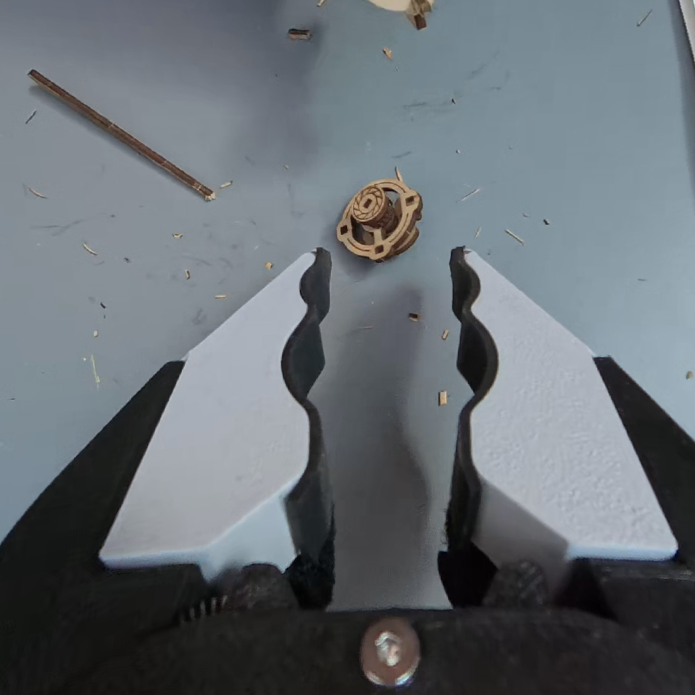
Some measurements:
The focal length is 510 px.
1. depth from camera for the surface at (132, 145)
19.5 cm
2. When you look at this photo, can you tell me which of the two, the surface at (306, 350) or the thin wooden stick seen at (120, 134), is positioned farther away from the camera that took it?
the thin wooden stick seen at (120, 134)
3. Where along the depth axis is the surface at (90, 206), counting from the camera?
19.8 cm
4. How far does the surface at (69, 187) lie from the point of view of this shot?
20.2 cm
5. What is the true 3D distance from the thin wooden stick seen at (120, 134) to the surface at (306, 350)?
14.6 cm
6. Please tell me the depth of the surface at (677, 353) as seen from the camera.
15.2 cm
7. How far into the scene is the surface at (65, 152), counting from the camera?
20.5 cm
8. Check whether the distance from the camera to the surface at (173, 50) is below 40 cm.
yes
